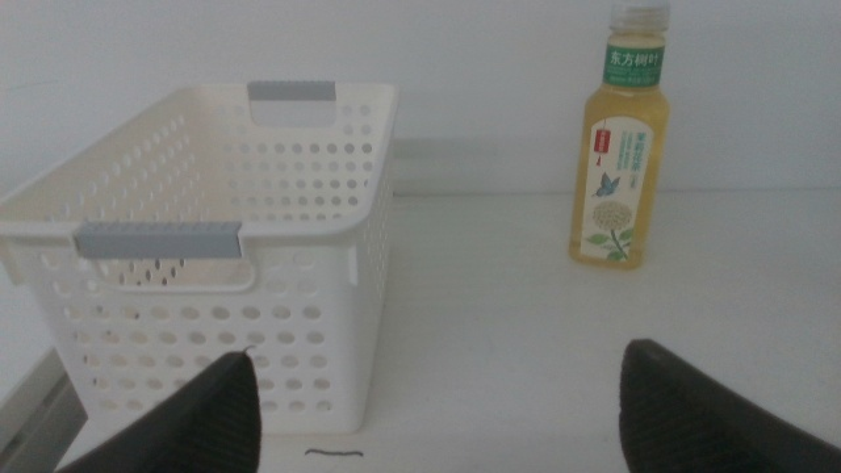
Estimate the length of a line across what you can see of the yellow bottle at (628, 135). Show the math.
Physical size ≈ 5.8 cm
Opposite edges: (584, 130), (663, 140)
Apparent size = √((663 − 584)² + (140 − 130)²) = 80 px
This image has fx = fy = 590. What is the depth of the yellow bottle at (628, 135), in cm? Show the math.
Distance = focal length × physical size / apparent size = 590 × 5.8 / 80 = 42.8 cm
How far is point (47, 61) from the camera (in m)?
0.573
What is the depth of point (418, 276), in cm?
50.6
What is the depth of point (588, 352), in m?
0.411
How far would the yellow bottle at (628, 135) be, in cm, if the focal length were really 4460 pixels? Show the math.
Distance = focal length × physical size / apparent size = 4460 × 5.8 / 80 = 323.4 cm
